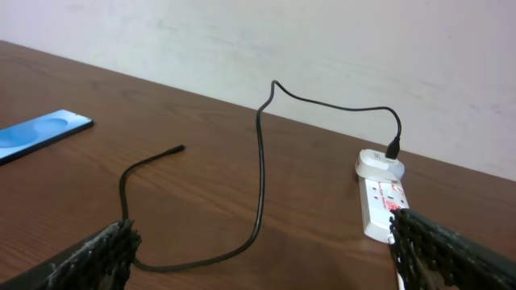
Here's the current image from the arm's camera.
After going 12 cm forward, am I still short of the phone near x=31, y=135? Yes.
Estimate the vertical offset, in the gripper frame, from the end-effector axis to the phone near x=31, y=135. 8 cm down.
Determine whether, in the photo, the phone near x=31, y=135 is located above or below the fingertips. Above.
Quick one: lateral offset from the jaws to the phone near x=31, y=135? 33 cm left.
